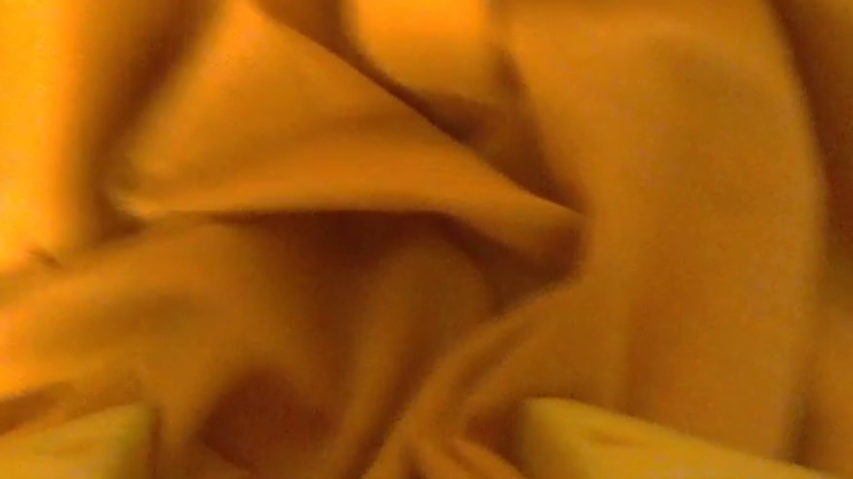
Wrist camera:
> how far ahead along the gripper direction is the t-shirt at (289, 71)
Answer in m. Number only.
0.015
